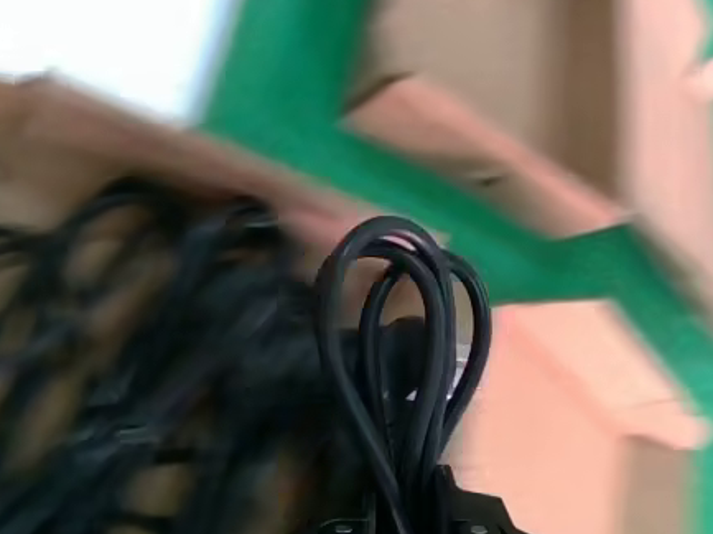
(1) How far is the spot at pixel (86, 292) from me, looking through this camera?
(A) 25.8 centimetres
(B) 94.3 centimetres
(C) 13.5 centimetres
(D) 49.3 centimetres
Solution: (A)
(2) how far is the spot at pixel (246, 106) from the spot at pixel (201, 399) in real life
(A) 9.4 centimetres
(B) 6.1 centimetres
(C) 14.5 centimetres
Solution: (C)
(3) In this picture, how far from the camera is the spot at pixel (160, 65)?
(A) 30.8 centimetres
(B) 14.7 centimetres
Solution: (A)
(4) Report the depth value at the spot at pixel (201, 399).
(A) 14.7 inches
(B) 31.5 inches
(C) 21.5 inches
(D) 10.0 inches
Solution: (D)
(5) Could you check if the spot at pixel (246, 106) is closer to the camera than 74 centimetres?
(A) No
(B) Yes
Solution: (B)
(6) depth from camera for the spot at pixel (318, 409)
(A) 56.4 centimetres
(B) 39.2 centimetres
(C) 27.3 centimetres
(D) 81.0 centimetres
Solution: (C)
